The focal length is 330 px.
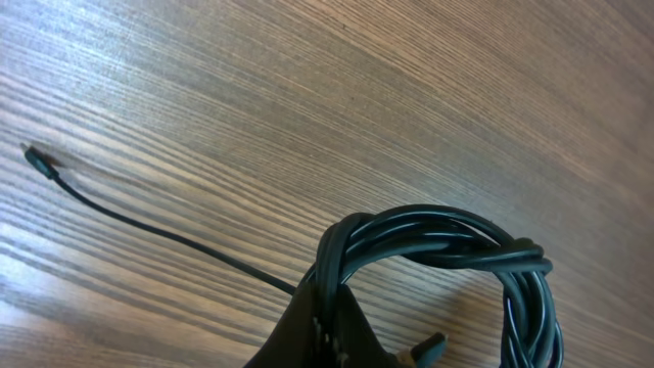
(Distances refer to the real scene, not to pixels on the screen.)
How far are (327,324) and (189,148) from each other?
186 millimetres

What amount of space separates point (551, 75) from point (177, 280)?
360 mm

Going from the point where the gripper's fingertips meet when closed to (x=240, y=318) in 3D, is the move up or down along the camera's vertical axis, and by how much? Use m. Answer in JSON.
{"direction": "down", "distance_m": 0.067}

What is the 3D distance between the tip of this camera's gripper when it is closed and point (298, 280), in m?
0.168

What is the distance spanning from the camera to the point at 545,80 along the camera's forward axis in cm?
29.9

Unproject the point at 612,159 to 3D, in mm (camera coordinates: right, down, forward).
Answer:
(287, -25, 329)

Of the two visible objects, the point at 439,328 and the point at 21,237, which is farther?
the point at 439,328

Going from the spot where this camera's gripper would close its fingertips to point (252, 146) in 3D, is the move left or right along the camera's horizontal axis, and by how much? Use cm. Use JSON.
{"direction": "left", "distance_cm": 5.3}

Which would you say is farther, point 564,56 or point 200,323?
point 564,56

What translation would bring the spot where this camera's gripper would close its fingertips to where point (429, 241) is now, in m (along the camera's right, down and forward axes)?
(0.032, -0.016, 0.006)

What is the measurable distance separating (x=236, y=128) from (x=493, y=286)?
0.267 meters

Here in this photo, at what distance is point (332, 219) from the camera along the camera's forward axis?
260mm

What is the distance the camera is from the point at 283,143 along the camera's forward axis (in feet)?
0.801

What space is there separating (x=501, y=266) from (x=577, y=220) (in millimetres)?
293

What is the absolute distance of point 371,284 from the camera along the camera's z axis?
0.274 metres

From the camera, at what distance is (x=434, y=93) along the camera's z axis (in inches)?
10.69

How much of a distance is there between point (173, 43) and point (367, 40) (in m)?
0.138

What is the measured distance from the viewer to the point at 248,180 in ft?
0.789

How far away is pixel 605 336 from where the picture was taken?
35.2 centimetres

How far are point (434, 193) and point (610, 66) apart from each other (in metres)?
0.222

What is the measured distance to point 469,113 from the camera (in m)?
0.282

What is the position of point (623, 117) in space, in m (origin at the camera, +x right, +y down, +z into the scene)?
(0.296, -0.068, 0.328)

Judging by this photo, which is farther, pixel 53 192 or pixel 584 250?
pixel 584 250

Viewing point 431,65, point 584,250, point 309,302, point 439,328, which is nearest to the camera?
point 309,302

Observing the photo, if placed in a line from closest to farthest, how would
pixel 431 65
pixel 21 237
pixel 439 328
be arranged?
pixel 21 237 < pixel 431 65 < pixel 439 328

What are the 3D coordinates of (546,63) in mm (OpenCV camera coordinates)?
(198, -110, 297)

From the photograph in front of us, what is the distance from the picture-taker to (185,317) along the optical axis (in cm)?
23.8
